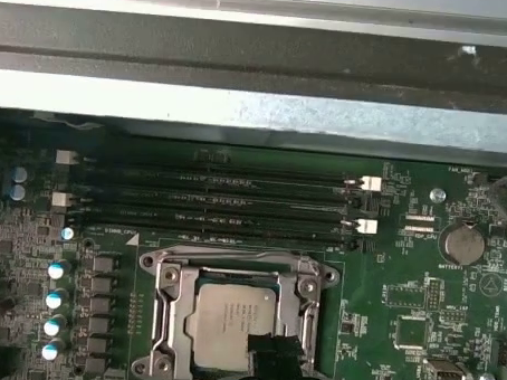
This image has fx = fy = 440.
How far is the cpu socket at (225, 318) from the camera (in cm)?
22.5
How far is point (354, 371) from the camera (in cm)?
23.1
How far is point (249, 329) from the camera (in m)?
0.223
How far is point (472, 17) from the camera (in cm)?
25.2
